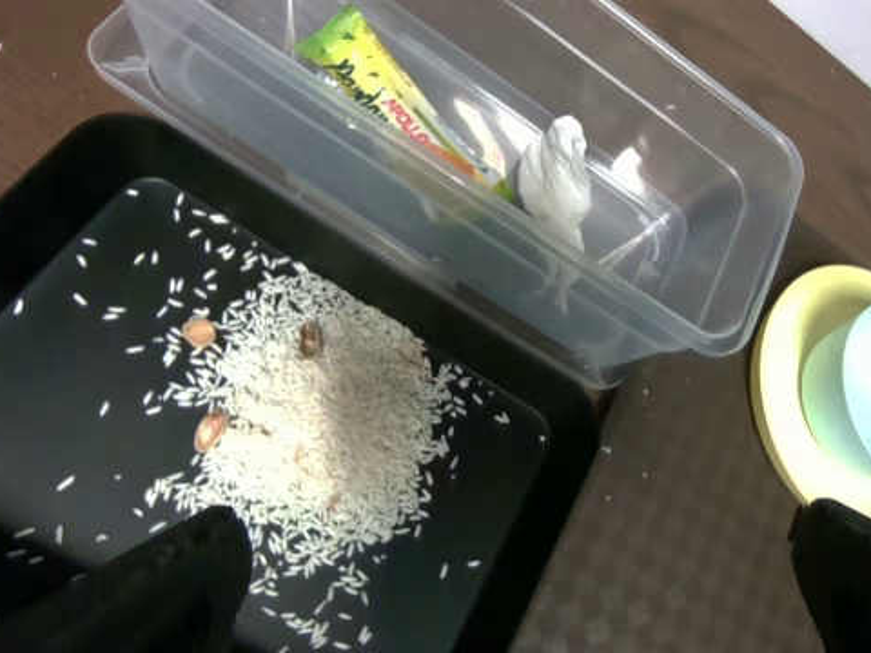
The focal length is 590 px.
How far from the tips of my gripper is the black tray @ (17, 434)? Measure in m. 0.253
